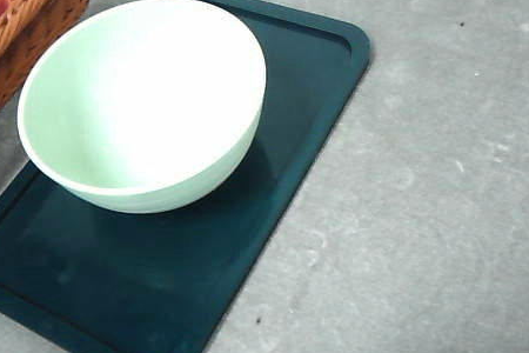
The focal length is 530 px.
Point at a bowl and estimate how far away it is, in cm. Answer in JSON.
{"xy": [139, 108], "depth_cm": 32.9}
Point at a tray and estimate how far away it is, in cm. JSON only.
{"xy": [132, 292], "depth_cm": 29.4}
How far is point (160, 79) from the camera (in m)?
0.33
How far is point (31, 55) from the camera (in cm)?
36.8
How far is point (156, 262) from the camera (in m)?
0.30
